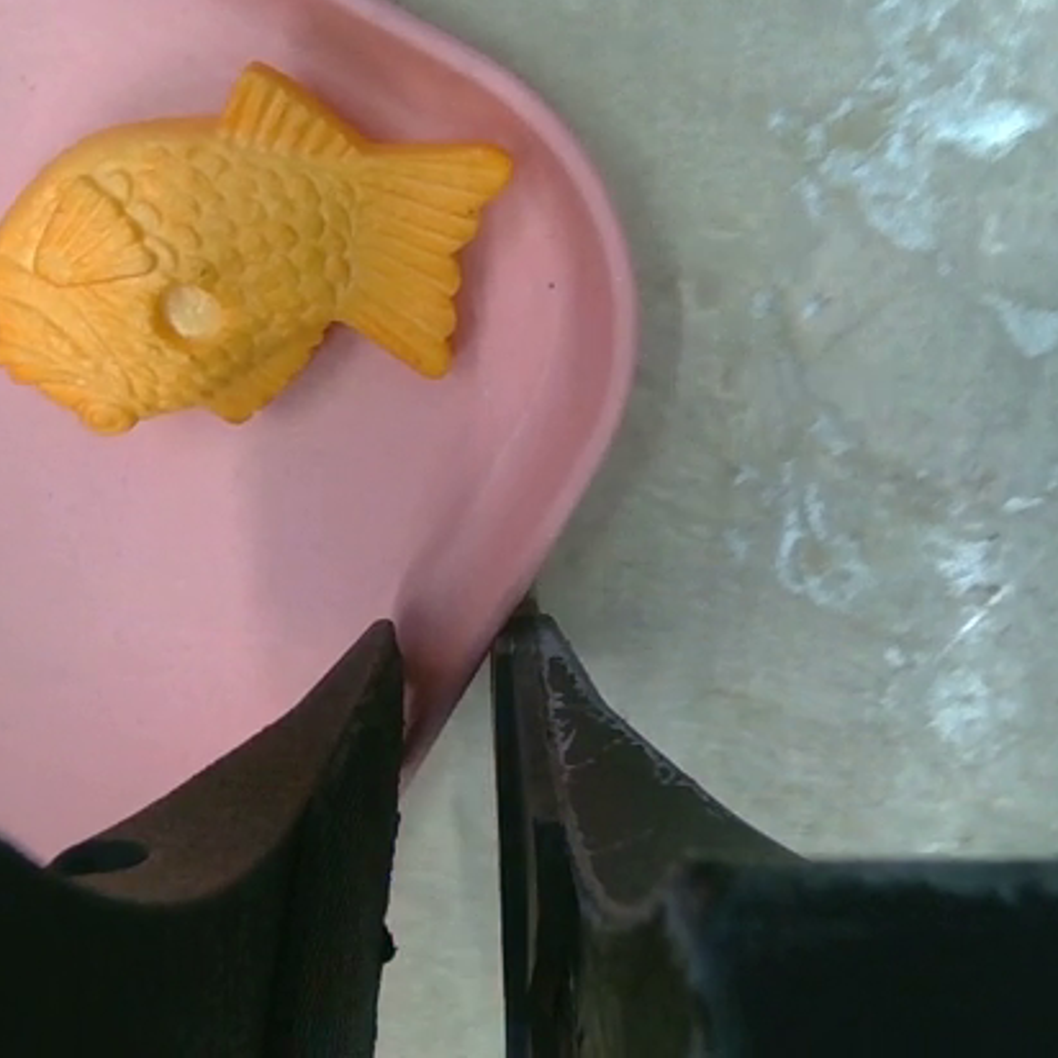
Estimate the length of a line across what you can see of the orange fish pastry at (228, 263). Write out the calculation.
Physical size ≈ 5.1 cm
Edge pixels: (19, 196), (454, 336)
Size in the image = √((454 − 19)² + (336 − 196)²) = 457 px
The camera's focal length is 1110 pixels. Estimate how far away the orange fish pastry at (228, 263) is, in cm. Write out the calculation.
Depth = focal length × physical size / size in the image = 1110 × 5.1 / 457 = 12.4 cm
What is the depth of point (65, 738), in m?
0.16
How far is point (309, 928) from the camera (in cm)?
7.5
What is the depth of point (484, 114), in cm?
12.7
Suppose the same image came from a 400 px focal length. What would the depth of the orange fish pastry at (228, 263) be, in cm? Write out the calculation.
Depth = focal length × physical size / size in the image = 400 × 5.1 / 457 = 4.5 cm
